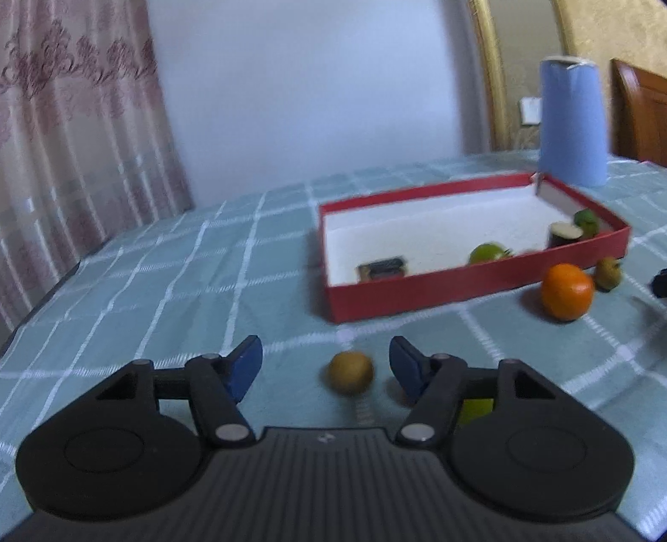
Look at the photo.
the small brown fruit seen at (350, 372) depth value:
0.169 meters
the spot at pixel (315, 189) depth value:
0.584 meters
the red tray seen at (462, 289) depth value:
0.221 meters
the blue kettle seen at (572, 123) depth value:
0.378 meters
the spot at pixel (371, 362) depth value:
0.177 meters
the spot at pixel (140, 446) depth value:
0.049 meters
